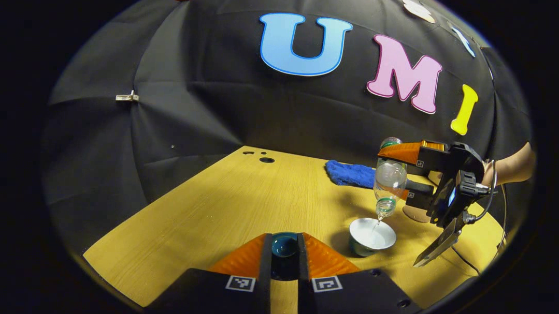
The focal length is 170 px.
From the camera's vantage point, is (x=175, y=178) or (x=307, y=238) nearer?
(x=307, y=238)

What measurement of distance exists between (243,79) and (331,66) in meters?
0.33

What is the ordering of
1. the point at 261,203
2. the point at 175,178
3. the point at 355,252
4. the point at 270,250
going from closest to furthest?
the point at 270,250
the point at 355,252
the point at 261,203
the point at 175,178

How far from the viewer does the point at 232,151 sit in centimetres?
68.7

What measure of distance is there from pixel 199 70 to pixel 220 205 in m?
0.60

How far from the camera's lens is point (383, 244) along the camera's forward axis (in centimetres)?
17.5

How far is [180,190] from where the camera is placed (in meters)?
0.31

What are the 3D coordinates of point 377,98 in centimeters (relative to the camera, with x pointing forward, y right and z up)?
(49.8, 36.7, 25.2)

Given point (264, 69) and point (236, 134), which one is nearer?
point (264, 69)

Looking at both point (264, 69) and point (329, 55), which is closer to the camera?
point (329, 55)

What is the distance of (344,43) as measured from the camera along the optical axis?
416mm

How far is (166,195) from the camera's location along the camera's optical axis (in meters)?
0.28

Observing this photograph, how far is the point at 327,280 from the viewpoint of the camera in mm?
63

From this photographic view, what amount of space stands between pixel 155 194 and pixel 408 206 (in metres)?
0.89

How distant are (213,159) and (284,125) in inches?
13.80

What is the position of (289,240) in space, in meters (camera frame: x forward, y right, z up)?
(0.123, 0.009, -0.081)

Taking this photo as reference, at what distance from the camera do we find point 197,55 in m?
0.49

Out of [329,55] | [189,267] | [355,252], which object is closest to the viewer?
[189,267]

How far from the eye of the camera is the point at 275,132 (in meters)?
0.65

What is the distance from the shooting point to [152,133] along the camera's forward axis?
0.49m

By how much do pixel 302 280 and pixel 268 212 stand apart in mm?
237

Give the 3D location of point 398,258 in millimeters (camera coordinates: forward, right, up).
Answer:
(169, 201, -195)

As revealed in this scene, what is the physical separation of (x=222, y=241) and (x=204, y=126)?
0.56 m
